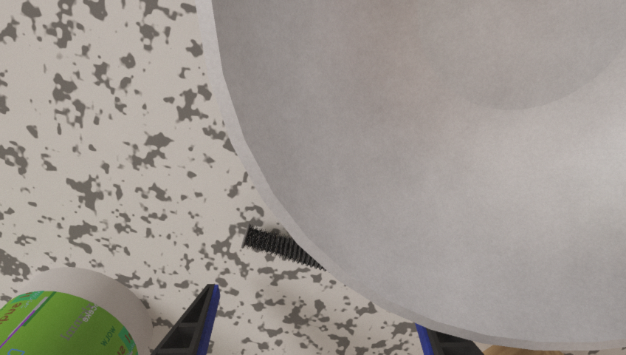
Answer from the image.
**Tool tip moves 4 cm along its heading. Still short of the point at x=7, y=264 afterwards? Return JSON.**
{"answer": false}

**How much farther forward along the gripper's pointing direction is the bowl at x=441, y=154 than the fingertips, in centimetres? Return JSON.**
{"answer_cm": 0.8}

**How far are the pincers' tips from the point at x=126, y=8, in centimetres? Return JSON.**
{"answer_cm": 11.3}

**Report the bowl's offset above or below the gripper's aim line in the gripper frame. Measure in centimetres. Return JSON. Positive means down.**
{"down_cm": -5.2}

